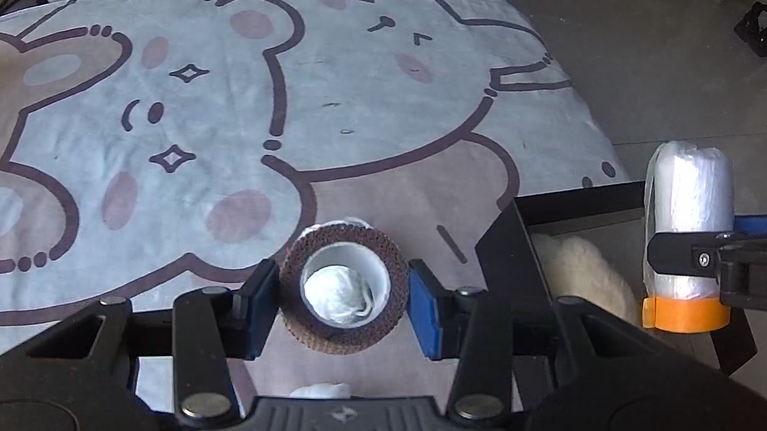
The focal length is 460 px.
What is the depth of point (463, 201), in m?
0.370
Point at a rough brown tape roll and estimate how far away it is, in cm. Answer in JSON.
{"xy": [324, 339], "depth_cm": 13.6}
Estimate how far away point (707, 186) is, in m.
0.155
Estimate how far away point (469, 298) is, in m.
0.104
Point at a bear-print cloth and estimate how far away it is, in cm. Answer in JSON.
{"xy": [145, 143], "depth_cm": 36.2}
